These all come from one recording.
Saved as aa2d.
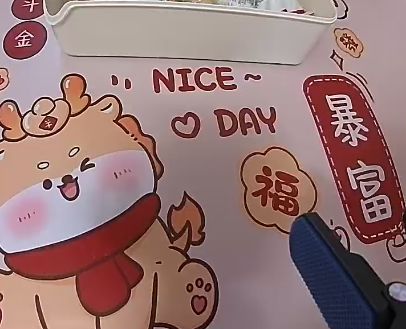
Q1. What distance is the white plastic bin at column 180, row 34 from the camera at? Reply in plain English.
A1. That's 34.0cm.

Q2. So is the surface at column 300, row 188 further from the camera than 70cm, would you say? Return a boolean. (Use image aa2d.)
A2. False

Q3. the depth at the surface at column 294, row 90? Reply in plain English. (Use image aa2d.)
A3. Looks like 39.8cm.

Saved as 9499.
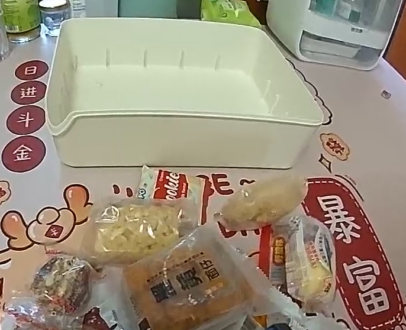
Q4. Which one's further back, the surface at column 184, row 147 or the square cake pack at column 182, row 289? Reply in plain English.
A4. That's the surface at column 184, row 147.

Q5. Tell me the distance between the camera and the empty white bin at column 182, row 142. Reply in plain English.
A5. Maybe 39.7cm.

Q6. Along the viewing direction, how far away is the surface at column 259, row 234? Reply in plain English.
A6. The camera is 39.2cm from the surface at column 259, row 234.

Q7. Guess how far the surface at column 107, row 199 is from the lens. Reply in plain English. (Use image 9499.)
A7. About 33.6cm from the camera.

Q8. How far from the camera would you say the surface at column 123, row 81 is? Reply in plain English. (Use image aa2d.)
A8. It's about 35.8cm away.

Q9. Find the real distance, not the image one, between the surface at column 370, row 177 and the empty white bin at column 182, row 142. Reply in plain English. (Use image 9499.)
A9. Just about 29.9cm.

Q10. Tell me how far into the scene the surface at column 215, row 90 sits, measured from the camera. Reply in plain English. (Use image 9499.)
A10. Depth: 56.7cm.

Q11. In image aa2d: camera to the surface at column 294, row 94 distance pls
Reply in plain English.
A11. About 39.6cm from the camera.

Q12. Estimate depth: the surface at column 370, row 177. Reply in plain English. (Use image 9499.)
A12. Around 50.6cm.

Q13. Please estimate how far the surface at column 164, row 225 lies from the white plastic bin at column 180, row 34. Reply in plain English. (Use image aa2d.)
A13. 18.9cm

